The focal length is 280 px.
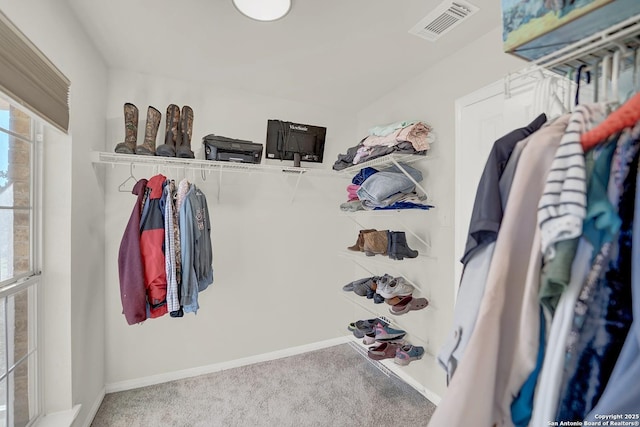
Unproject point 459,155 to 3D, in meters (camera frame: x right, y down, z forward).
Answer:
(0.85, -0.36, 1.73)

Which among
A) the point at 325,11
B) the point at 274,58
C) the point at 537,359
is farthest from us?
the point at 274,58

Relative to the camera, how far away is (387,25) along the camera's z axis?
156 cm

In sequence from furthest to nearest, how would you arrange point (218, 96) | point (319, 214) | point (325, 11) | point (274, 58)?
point (319, 214) → point (218, 96) → point (274, 58) → point (325, 11)

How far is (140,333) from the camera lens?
6.93ft

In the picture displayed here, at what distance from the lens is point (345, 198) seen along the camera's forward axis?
2832 mm

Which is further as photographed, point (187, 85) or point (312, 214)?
point (312, 214)

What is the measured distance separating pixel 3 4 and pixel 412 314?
2636 millimetres

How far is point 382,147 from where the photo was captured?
1.97 meters

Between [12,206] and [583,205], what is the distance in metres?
1.96

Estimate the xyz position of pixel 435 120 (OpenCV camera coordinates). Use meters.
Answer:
(0.81, -0.65, 1.97)

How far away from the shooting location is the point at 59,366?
142 cm

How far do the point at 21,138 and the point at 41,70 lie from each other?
35 cm

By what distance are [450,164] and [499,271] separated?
4.64 ft

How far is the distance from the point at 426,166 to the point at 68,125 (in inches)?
84.0

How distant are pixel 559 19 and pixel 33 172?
2.06m

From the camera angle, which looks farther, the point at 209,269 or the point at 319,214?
the point at 319,214

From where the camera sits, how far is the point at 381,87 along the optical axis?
2326 millimetres

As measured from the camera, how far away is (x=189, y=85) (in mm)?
2221

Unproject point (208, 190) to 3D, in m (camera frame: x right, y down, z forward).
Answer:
(-0.90, -0.19, 2.29)

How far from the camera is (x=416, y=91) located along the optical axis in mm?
2131

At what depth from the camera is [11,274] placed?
1.23m

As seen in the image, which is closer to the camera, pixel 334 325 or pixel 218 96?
pixel 218 96
